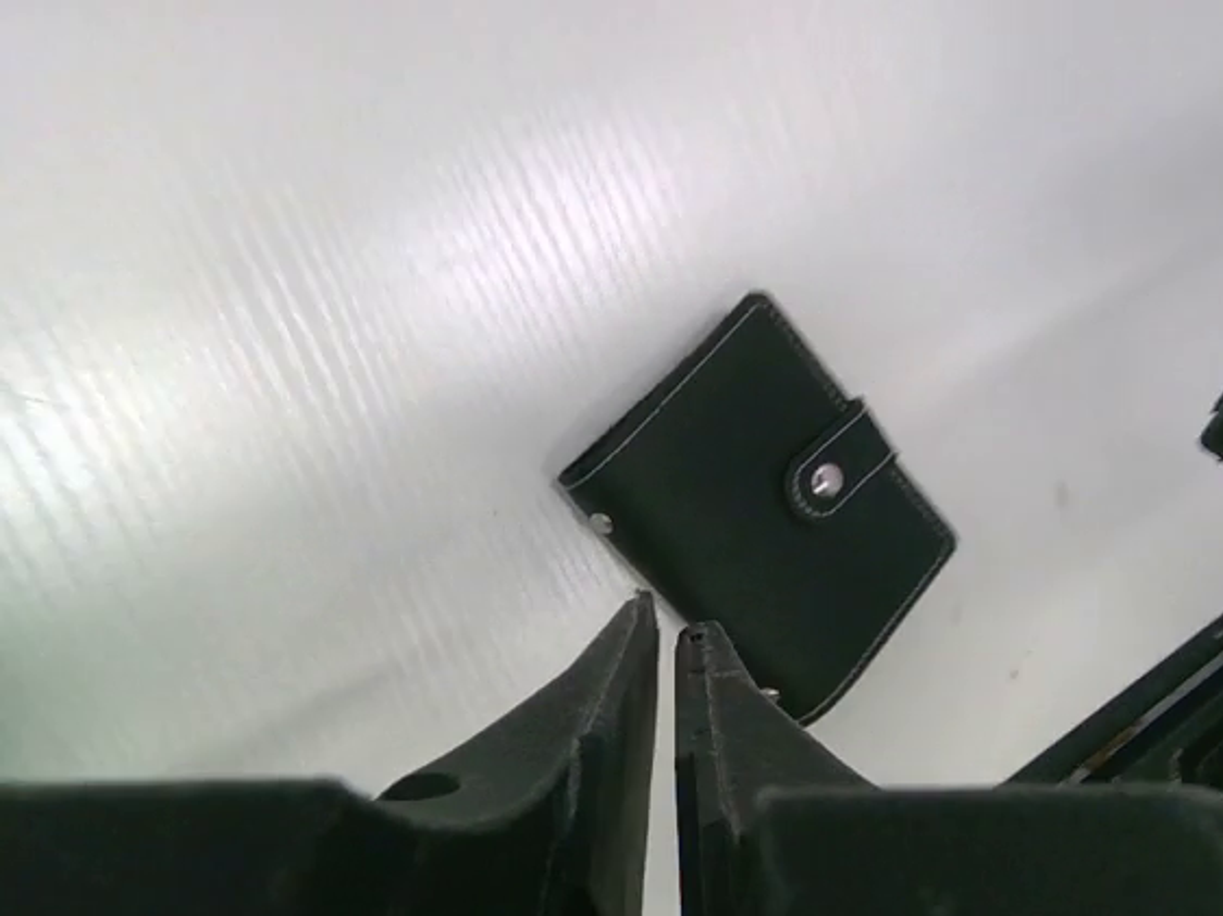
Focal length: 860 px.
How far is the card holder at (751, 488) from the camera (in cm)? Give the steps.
True span ≈ 8.0 cm
Edge pixels: (676, 609), (873, 422)
Span in the image = √((873 − 676)² + (609 − 422)²) = 272 px
Depth = focal length × true span / span in the image = 860 × 8.0 / 272 = 25.3 cm
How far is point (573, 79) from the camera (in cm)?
22.1
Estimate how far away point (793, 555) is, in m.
0.24
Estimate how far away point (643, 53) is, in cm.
22.8
